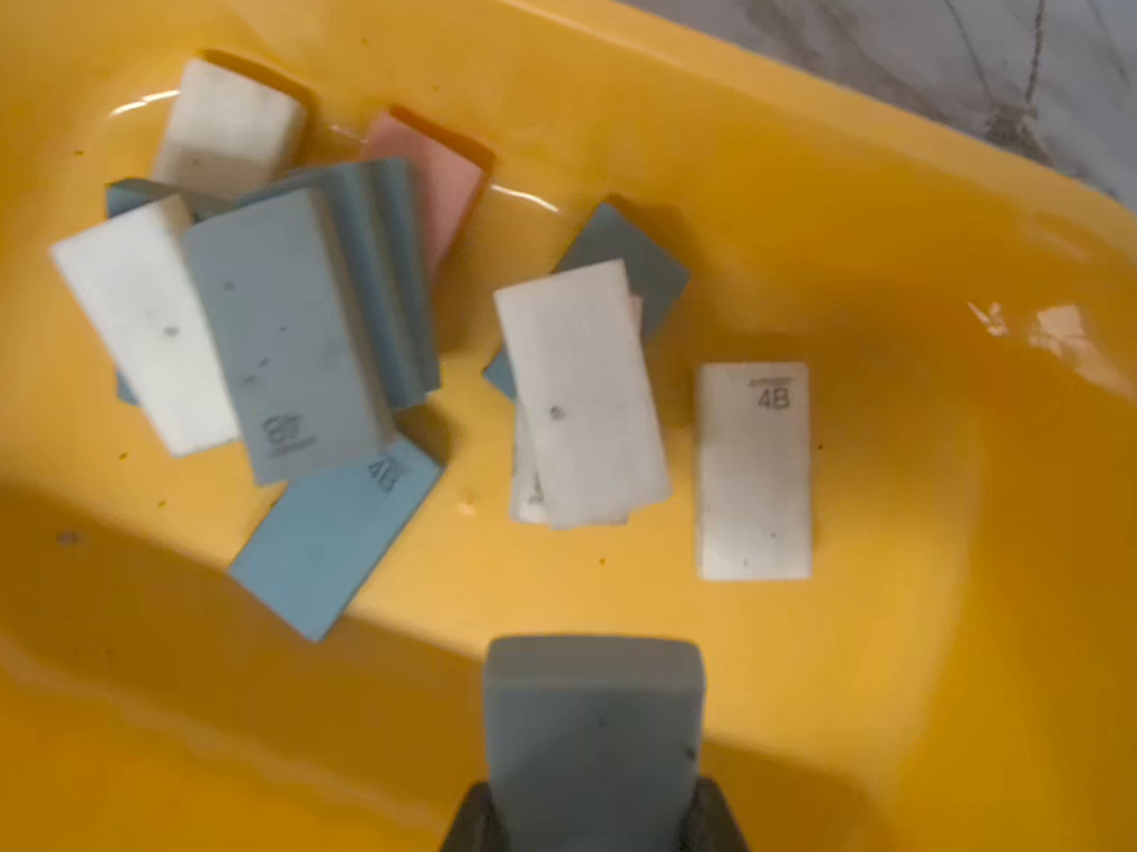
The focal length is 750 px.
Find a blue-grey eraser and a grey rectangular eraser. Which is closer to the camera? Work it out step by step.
Blue-grey eraser: pixel (330, 529), depth ≈ 15.9 cm
Grey rectangular eraser: pixel (263, 254), depth ≈ 12.9 cm
Compare the depths: 12.9 < 15.9
Closer to the camera: grey rectangular eraser
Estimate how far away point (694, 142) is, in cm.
13.0
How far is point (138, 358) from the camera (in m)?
0.143
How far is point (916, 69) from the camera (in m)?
0.173
